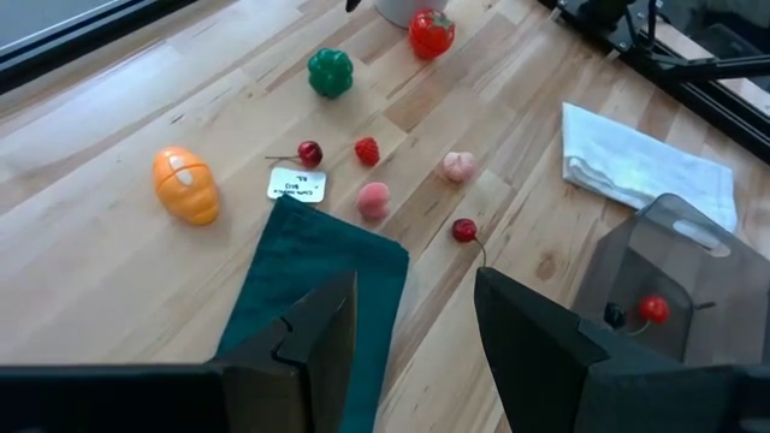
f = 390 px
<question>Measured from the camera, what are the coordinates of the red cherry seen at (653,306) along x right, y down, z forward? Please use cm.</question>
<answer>[27.3, 8.8, 39.5]</answer>
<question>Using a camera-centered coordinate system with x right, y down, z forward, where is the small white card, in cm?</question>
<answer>[-7.9, -3.3, 36.1]</answer>
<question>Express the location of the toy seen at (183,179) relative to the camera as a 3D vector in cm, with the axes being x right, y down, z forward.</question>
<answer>[-15.9, -3.2, 30.3]</answer>
